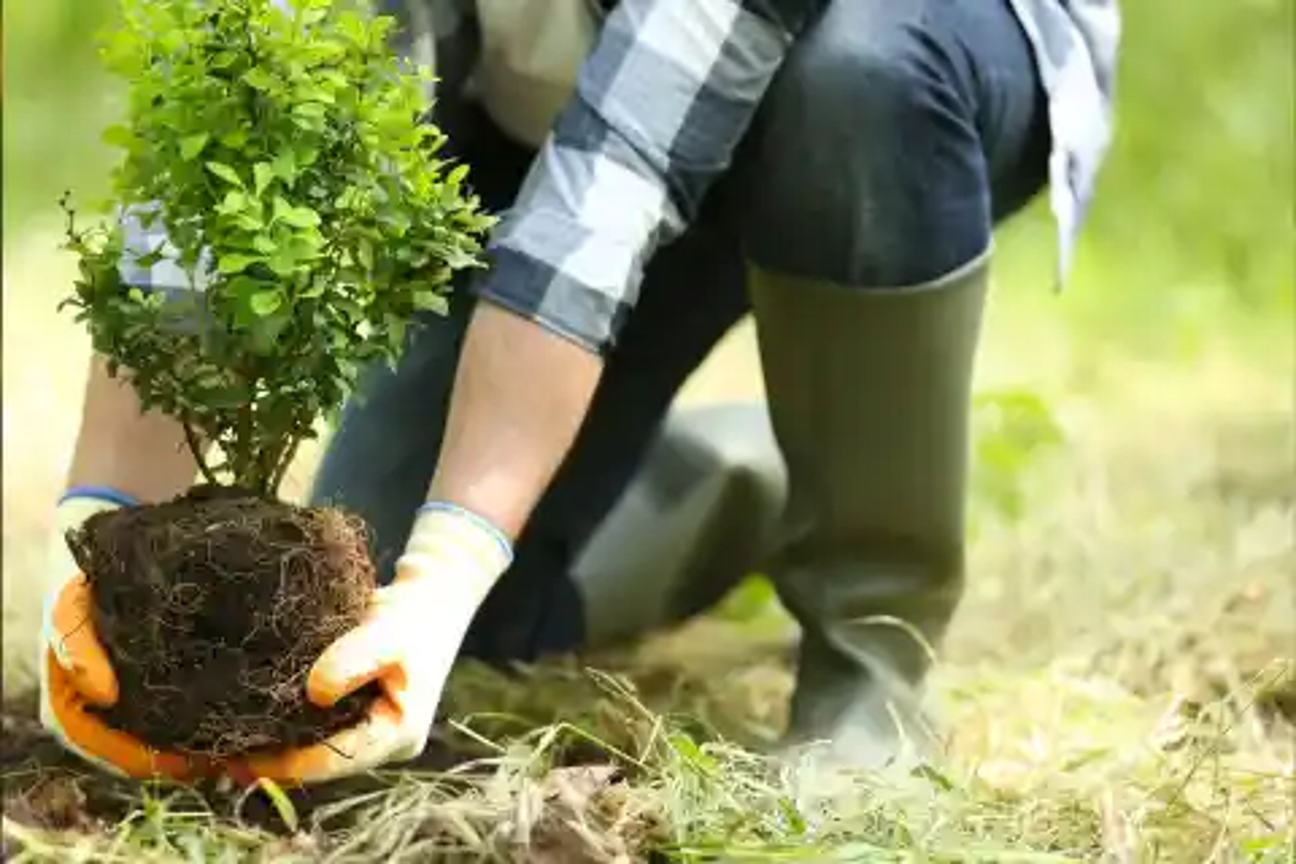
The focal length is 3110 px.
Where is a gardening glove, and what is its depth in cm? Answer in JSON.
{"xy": [87, 662], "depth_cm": 208.7}
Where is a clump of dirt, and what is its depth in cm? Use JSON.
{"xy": [225, 616], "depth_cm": 206.6}
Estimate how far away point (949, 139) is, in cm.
238.7
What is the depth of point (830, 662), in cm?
263.4
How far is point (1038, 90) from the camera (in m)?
2.514
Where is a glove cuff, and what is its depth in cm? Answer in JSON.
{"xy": [460, 541], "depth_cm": 217.1}
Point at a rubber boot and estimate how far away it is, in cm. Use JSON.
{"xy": [870, 492], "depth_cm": 256.3}
